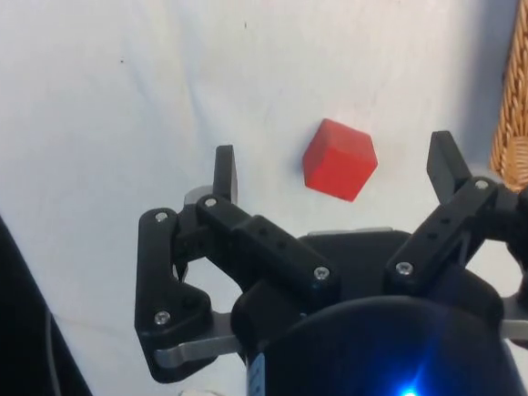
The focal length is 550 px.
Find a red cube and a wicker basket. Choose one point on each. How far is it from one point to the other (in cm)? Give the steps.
Red cube: at (340, 161), depth ≈ 49.2 cm
Wicker basket: at (522, 147), depth ≈ 51.8 cm
Difference in the image plane ≈ 17.2 cm
Depth difference = 51.8 − 49.2 = 2.6 cm
Distance = √(difference in the image plane² + depth difference²) = √(17.2² + 2.6²) = 17.4 cm
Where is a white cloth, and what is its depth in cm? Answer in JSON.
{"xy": [106, 100], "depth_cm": 50.8}
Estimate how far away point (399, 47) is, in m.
0.47
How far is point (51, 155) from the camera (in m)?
0.55
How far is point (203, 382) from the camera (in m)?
0.80
